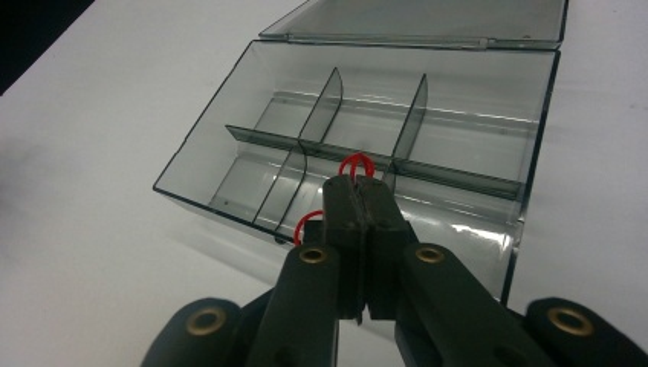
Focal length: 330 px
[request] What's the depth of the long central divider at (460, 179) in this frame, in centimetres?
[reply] The camera is 16.3 centimetres from the long central divider at (460, 179).
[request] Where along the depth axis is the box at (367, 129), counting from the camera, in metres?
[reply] Close to 0.214 metres.
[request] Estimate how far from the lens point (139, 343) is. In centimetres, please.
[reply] That's 19.4 centimetres.
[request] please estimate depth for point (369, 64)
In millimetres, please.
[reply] 213 millimetres or so.
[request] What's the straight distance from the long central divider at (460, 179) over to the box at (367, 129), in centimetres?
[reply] It comes to 7.2 centimetres.
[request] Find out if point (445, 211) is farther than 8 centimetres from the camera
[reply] yes
